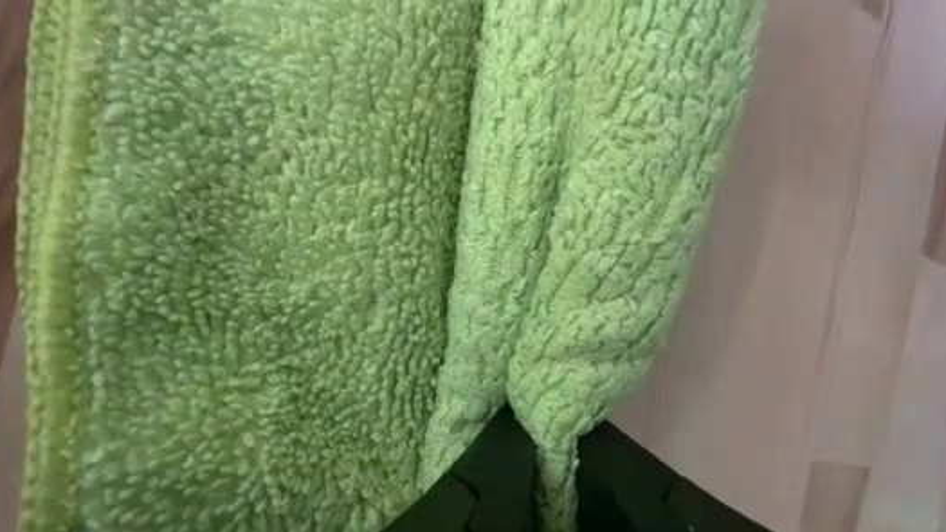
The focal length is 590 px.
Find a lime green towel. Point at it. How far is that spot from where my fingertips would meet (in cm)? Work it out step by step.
Where the fingertips would meet: pixel (556, 431), depth ≈ 11.0 cm
Lime green towel: pixel (283, 172), depth ≈ 9.9 cm
Forward = object depth − fingertip depth = 9.9 − 11.0 = -1.1 cm
Right of the fingertips ≈ -4.7 cm
Down from the fingertips ≈ -4.6 cm
Total distance = √(forward² + right² + down²) = √((-1.1)² + (-4.7)² + (-4.6)²) = 6.7 cm
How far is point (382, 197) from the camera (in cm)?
10.2
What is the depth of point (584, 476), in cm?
8.1
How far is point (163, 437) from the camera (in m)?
0.095
